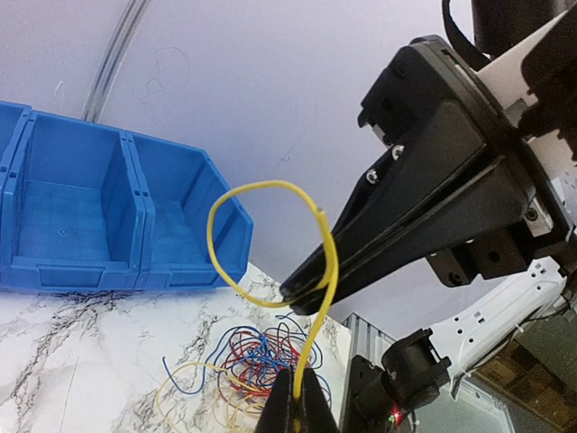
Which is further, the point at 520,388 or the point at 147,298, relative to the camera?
the point at 520,388

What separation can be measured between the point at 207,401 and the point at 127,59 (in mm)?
653

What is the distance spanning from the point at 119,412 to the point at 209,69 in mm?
539

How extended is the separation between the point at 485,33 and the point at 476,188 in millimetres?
108

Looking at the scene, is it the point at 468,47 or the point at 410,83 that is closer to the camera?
the point at 410,83

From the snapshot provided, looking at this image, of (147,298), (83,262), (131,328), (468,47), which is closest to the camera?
(468,47)

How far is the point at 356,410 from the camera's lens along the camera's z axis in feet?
1.19

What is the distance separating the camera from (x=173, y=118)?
1.783 ft

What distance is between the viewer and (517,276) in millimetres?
315

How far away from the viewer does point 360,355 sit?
1.546 ft

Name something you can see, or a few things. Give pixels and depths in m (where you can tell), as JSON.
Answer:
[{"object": "blue bin", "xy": [90, 203], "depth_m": 0.393}, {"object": "single yellow cable", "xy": [210, 233]}]

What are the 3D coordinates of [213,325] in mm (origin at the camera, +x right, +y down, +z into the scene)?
(-104, 132, 368)

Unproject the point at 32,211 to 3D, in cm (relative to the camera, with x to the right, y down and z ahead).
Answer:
(-35.4, -1.5, 30.7)

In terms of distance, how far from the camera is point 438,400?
0.48 meters

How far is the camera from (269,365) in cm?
35.4

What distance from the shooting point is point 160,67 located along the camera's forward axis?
20.32 inches

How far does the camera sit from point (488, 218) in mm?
80

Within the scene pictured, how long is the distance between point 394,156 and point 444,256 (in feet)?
0.17
